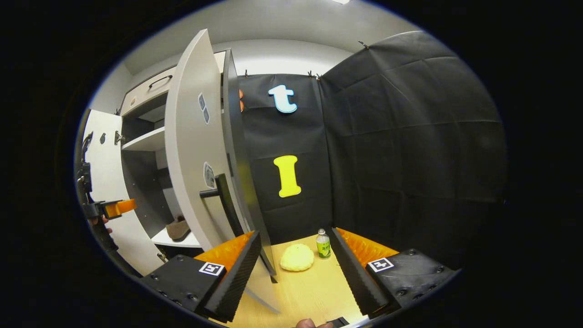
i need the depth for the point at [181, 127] About 124 millimetres.
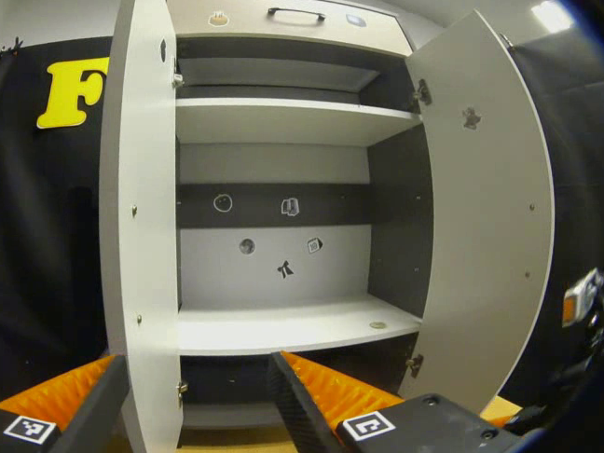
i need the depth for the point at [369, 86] About 736 millimetres.
